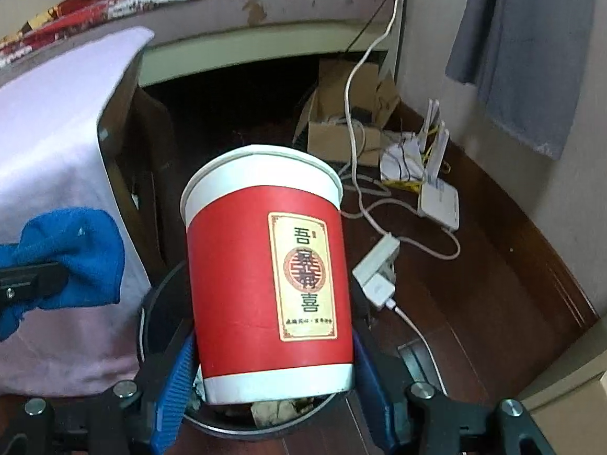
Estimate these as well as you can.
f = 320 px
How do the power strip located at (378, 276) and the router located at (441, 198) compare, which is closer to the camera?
the power strip
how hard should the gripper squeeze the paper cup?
Gently, so it doesn't crush
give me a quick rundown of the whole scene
A gripper with blue pads has a red and white paper cup in front of it, above a dark round bin on a dark wood floor. Behind it are a white router, an open cardboard box and white cables near the wall. A pale pinkish cloth and a fuzzy blue item are on the left, and a grey cloth hangs at the upper right.
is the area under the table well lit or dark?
Dark, in heavy shadow
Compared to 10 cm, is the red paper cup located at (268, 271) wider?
no
